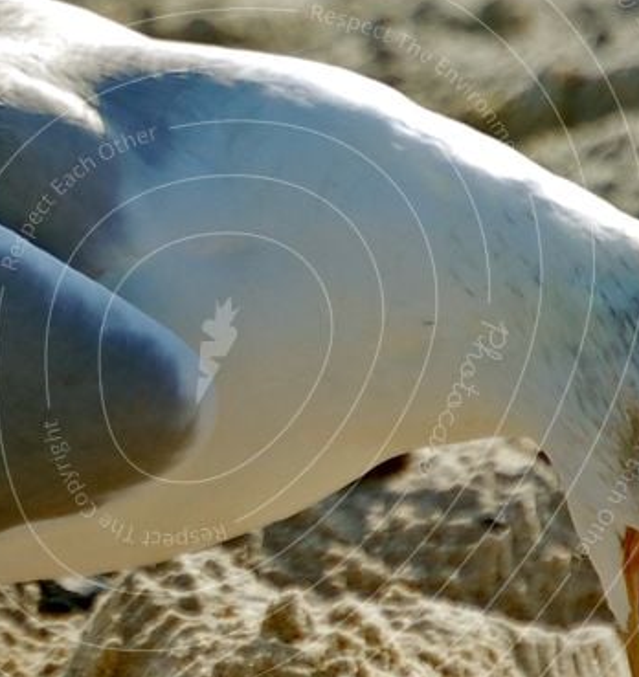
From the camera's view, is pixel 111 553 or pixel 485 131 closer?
pixel 111 553

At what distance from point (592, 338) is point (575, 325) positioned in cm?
3

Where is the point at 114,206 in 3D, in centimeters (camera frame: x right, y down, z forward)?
(-30, -20, 363)

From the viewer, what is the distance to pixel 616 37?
19.3 feet

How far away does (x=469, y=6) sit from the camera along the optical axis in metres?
5.99

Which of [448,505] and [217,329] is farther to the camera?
[448,505]

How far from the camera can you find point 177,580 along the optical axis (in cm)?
467

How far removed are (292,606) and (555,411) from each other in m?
1.01

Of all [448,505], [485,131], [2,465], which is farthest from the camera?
[485,131]

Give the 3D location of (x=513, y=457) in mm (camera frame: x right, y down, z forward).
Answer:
(379, 234, 4813)

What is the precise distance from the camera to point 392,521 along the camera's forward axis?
4.74 m

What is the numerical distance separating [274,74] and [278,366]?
0.48 m

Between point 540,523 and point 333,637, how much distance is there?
50cm

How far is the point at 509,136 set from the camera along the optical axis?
5.60 metres

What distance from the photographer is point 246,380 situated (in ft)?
12.0

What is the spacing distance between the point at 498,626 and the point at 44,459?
1.23 m

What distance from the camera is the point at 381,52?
5.82 m

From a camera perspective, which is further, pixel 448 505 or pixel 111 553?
pixel 448 505

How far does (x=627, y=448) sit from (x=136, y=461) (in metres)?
0.72

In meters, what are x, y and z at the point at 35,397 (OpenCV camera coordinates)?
(-0.41, 0.08, 3.50)

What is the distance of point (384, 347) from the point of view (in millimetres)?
3688

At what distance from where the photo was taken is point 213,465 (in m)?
3.68

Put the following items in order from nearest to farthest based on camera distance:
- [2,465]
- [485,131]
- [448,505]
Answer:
[2,465] → [448,505] → [485,131]
